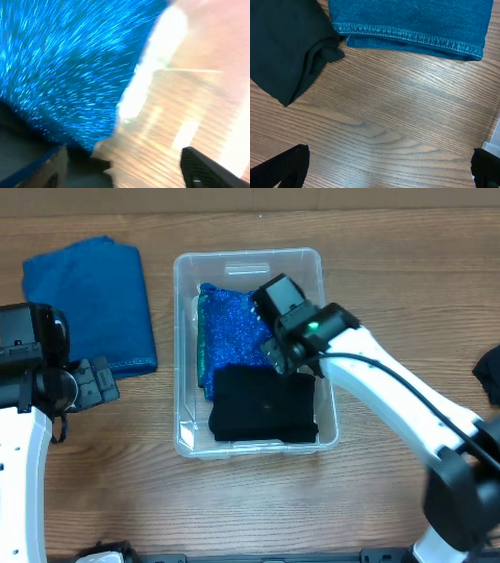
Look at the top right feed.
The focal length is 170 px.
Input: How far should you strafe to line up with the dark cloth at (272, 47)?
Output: 15.4 cm left
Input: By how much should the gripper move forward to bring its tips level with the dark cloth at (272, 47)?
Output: 15.3 cm
